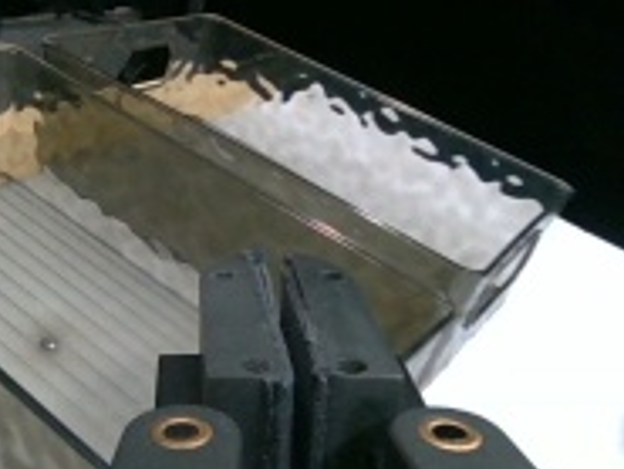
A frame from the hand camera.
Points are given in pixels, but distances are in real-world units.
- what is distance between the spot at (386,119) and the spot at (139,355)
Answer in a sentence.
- From the spot at (386,119) to the spot at (139,355) it is 0.230 m.
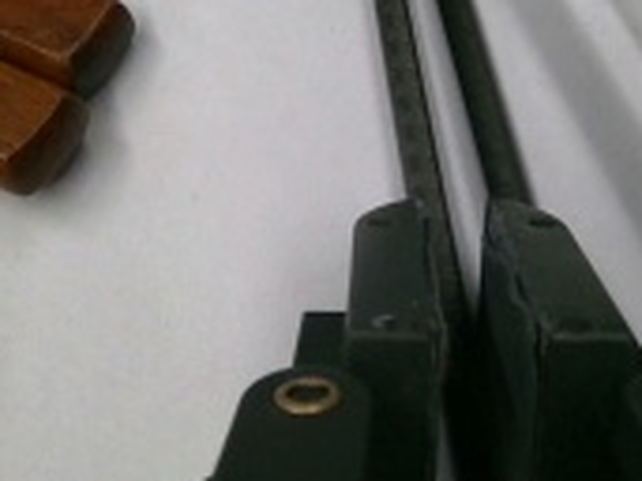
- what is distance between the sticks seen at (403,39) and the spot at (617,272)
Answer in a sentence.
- From the sticks seen at (403,39) to the spot at (617,272) it is 0.048 m.
